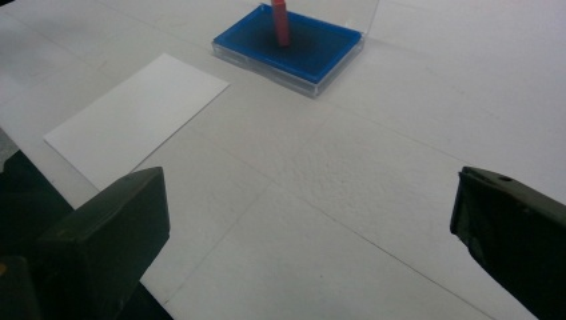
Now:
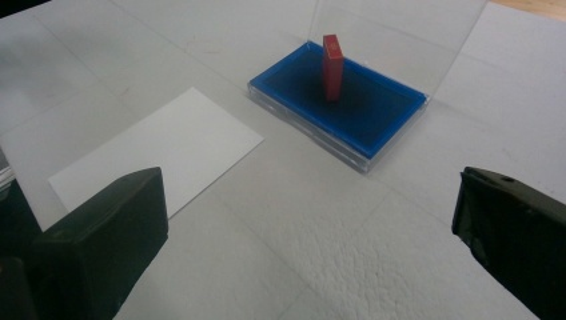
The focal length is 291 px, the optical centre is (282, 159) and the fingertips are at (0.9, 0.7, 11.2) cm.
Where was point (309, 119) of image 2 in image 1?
[265, 61]
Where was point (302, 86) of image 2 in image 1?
[258, 38]
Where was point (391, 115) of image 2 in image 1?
[333, 50]
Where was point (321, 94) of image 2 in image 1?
[274, 42]
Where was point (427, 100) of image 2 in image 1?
[363, 37]
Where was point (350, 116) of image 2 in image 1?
[299, 55]
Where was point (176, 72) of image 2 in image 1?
[148, 43]
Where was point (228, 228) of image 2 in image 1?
[204, 151]
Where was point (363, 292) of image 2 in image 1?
[317, 179]
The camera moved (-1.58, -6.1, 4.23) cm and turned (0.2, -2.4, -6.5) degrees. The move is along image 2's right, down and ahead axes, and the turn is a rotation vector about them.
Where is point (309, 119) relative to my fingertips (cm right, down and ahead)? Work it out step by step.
In image 1: (265, 61)
Lens distortion: small
Corrected for the turn = (265, 61) rotated by (-0.2, 2.4, 6.5) degrees = (288, 62)
Disparity in y = 62 - 119 = -57 px
Pixels from centre = 62 - 159 = -97 px
Depth = (focal length * move down - pixels from centre * move ahead) / disparity = (291 * (-6.1) - (-97) * 4.23) / (-57) = (-1775.1 - (-410.31)) / (-57) = -1364.79 / (-57) = 23.9 cm
Right of the camera = (x - centre x) * depth / focal length = (309 - 282) * 23.9 / 291 = 2.2 cm
Down from the camera = (y - centre y) * depth / focal length = (119 - 159) * 23.9 / 291 = -3.3 cm
From the fingertips = (right, down, depth) - fingertips = (2.2, -3.3, 23.9) - (0.9, 0.7, 11.2) = (1.3, -4.0, 12.7) cm
Would closing now pinch that exact spot? no
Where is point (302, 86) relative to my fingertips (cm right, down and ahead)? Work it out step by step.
In image 1: (258, 38)
Lens distortion: small
Corrected for the turn = (258, 38) rotated by (-0.2, 2.4, 6.5) degrees = (284, 38)
Disparity in y = 38 - 86 = -48 px
Pixels from centre = 38 - 159 = -121 px
Depth = (focal length * move down - pixels from centre * move ahead) / disparity = (291 * (-6.1) - (-121) * 4.23) / (-48) = (-1775.1 - (-511.83)) / (-48) = -1263.27 / (-48) = 26.3 cm
Right of the camera = (x - centre x) * depth / focal length = (302 - 282) * 26.3 / 291 = 1.8 cm
Down from the camera = (y - centre y) * depth / focal length = (86 - 159) * 26.3 / 291 = -6.6 cm
From the fingertips = (right, down, depth) - fingertips = (1.8, -6.6, 26.3) - (0.9, 0.7, 11.2) = (0.9, -7.3, 15.1) cm
Would closing now pinch that exact spot? no
